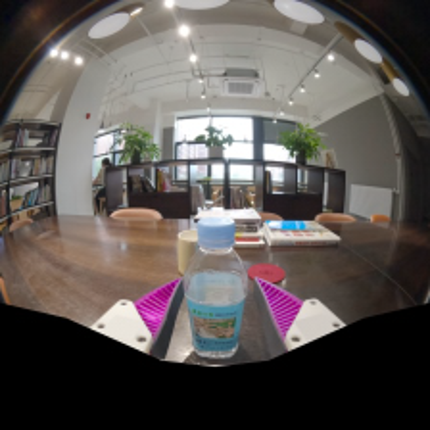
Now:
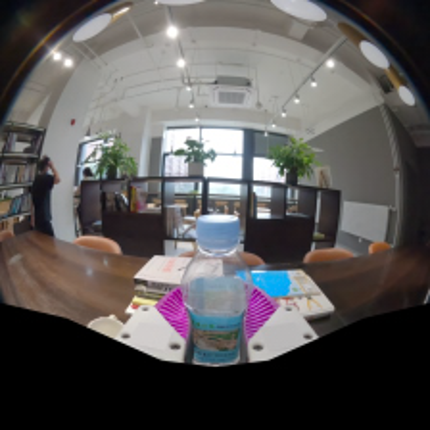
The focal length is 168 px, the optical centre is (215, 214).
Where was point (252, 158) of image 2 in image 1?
[262, 144]
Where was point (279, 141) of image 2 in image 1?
[287, 127]
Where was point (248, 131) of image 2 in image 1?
[257, 119]
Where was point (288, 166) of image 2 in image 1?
[298, 148]
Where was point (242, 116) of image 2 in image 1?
[251, 104]
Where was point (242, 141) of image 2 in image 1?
[252, 128]
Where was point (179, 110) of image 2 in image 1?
[189, 101]
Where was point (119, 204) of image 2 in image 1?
[146, 186]
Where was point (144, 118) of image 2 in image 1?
[155, 109]
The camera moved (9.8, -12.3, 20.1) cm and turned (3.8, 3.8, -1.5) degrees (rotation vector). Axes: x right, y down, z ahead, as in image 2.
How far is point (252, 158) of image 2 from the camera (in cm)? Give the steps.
Same point in image 1: (262, 144)
Lens distortion: too large to triangulate
Depth by eye: about 595.3 cm
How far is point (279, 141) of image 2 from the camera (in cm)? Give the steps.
Same point in image 1: (287, 127)
Lens distortion: too large to triangulate
Depth by eye: about 585.6 cm
